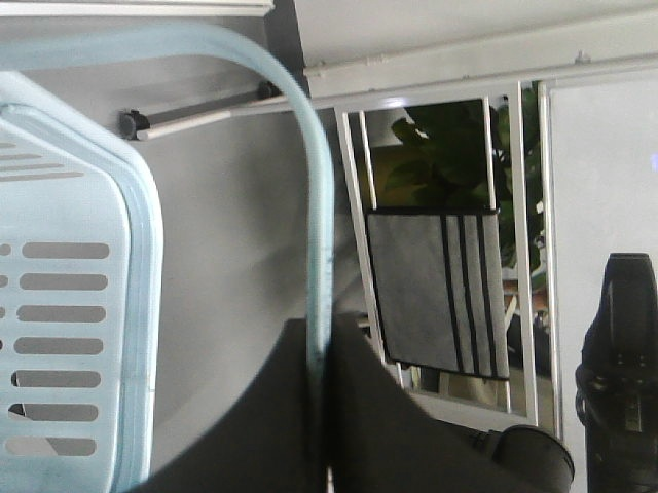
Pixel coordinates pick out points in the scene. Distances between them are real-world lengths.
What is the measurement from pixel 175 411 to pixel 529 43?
123.2 centimetres

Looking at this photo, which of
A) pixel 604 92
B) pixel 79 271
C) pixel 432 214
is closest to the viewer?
pixel 79 271

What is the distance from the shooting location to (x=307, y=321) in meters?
0.11

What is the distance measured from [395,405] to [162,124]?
48.09 inches

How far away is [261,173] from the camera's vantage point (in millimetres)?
1530

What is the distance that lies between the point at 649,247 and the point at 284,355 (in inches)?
39.72

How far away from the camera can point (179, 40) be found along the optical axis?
0.17 meters

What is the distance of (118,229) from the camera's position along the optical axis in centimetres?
26.8

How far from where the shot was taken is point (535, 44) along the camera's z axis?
3.947ft

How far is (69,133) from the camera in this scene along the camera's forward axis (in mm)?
216

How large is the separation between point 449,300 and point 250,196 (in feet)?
2.15

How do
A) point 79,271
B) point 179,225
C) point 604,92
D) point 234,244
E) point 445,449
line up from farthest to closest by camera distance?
point 234,244
point 179,225
point 604,92
point 79,271
point 445,449

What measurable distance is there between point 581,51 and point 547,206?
42.3 cm

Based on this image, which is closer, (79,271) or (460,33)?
(79,271)

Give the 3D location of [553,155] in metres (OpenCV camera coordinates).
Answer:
(0.439, -0.132, 0.944)

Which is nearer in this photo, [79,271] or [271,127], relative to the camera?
[79,271]

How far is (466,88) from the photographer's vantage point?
3.247 feet

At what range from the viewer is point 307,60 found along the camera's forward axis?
1.54 meters

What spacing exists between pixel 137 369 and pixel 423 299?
3.183 feet

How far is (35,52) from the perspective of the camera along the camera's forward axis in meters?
0.18

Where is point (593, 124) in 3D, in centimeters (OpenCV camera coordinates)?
(48.6, -18.0, 89.6)

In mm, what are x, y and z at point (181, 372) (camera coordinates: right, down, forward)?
(-336, 363, 1272)

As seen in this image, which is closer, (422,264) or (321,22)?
(422,264)
